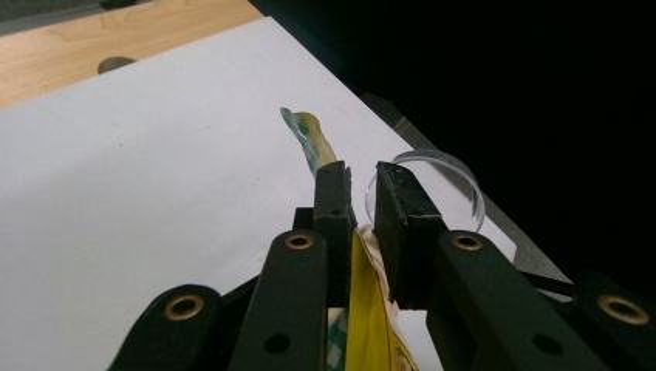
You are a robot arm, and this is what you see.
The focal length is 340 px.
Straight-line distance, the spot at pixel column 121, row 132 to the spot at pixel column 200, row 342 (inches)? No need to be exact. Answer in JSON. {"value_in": 13}
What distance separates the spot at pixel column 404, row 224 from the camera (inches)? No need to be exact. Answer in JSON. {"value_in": 3}
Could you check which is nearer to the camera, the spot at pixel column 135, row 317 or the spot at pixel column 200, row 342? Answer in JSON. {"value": "spot at pixel column 200, row 342"}
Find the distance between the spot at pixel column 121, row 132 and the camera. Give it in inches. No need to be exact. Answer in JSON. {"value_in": 12}
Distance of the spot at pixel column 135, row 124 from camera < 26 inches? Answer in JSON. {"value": true}
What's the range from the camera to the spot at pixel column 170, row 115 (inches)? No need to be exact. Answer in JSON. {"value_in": 14}
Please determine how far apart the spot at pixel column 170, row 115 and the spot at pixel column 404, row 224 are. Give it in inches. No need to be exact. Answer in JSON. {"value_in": 13}
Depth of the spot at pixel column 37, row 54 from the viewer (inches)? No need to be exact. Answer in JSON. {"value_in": 13}
